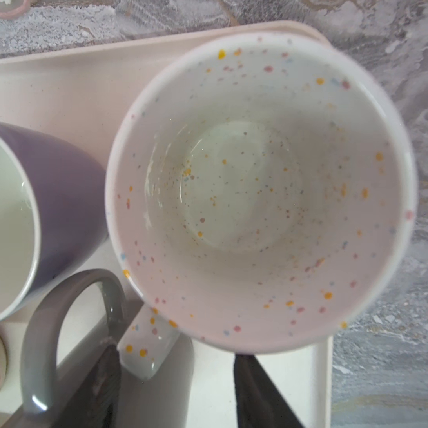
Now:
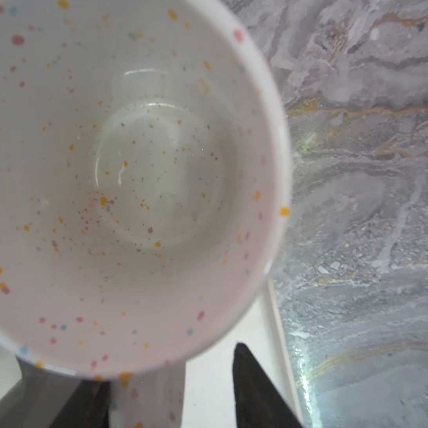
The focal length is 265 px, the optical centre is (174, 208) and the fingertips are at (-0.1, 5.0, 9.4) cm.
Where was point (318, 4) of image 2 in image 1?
out of view
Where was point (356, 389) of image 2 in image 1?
out of view
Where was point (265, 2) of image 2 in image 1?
[387, 70]
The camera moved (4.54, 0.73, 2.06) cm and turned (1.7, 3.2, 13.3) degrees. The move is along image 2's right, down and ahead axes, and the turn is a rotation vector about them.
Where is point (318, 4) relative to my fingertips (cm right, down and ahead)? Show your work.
In image 1: out of view, so can't triangulate
Estimated depth: about 13.6 cm
Right of the camera: about 7.4 cm
Down from the camera: about -9.8 cm
Offset = (right, down, depth) - fingertips = (7.4, -9.8, 13.6) - (-0.1, 5.0, 9.4) = (7.5, -14.8, 4.2) cm
Would closing now pinch that exact spot? no
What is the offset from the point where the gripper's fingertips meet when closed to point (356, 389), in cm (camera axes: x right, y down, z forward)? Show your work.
In image 1: out of view, so can't triangulate
Estimated depth: about 15.7 cm
Right of the camera: about 10.8 cm
Down from the camera: about 10.1 cm
Offset = (right, down, depth) - fingertips = (10.8, 10.1, 15.7) - (-0.1, 5.0, 9.4) = (10.9, 5.1, 6.3) cm
Would closing now pinch that exact spot? no
